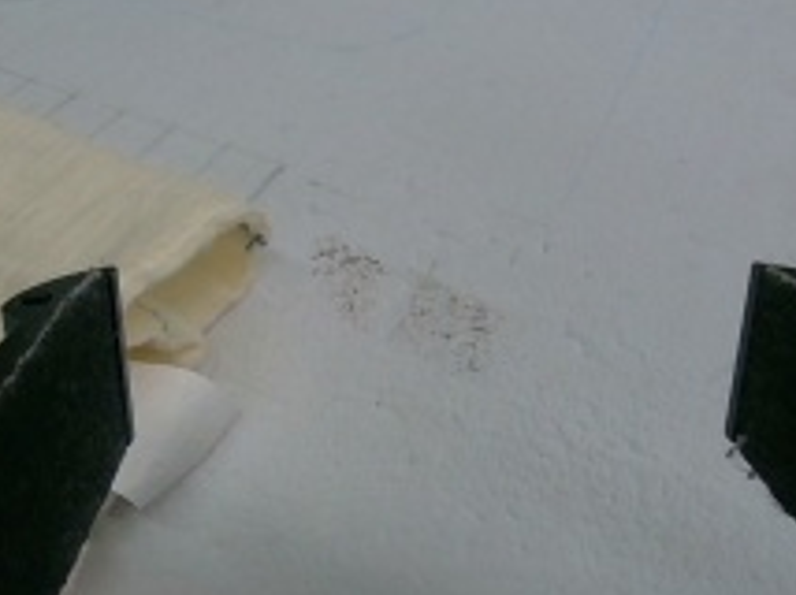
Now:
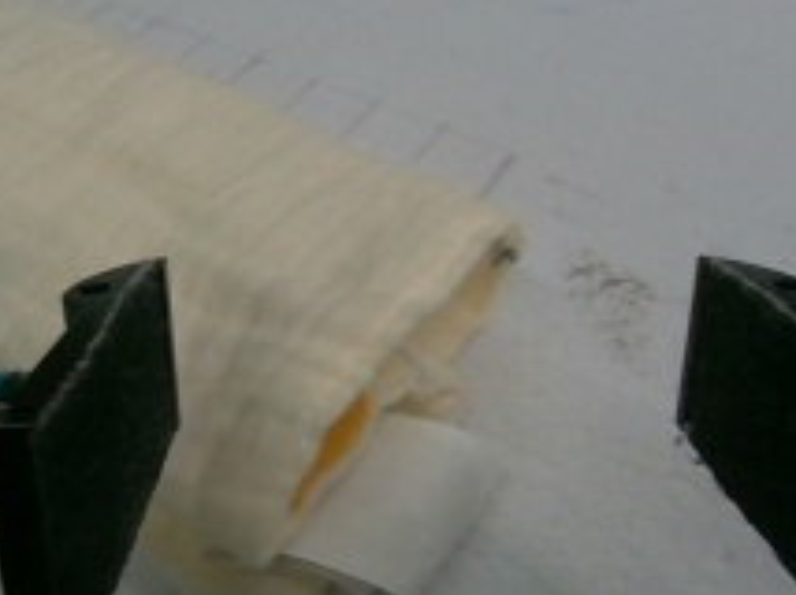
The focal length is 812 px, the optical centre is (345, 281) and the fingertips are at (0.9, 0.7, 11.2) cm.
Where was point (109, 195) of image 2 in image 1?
out of view
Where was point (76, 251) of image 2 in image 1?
out of view
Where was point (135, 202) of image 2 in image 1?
out of view
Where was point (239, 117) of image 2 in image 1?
[39, 142]
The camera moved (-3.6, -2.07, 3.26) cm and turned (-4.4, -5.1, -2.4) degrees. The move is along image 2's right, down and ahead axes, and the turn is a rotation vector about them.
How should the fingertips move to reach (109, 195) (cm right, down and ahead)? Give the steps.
Match in image 1: out of view, so can't triangulate
Depth by eye ~ 17.2 cm
Right of the camera = (x - centre x) * depth / focal length = (109 - 345) * 17.2 / 812 = -5.0 cm
Down from the camera = (y - centre y) * depth / focal length = (195 - 281) * 17.2 / 812 = -1.8 cm
Offset = (right, down, depth) - fingertips = (-5.0, -1.8, 17.2) - (0.9, 0.7, 11.2) = (-5.9, -2.5, 6.0) cm
Is that point where the fingertips would close? no
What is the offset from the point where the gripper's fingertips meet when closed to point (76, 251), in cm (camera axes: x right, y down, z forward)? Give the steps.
Match in image 1: out of view, so can't triangulate
Depth by eye ~ 16.4 cm
Right of the camera = (x - centre x) * depth / focal length = (76 - 345) * 16.4 / 812 = -5.4 cm
Down from the camera = (y - centre y) * depth / focal length = (251 - 281) * 16.4 / 812 = -0.6 cm
Offset = (right, down, depth) - fingertips = (-5.4, -0.6, 16.4) - (0.9, 0.7, 11.2) = (-6.3, -1.3, 5.2) cm
Is that point where the fingertips would close? no
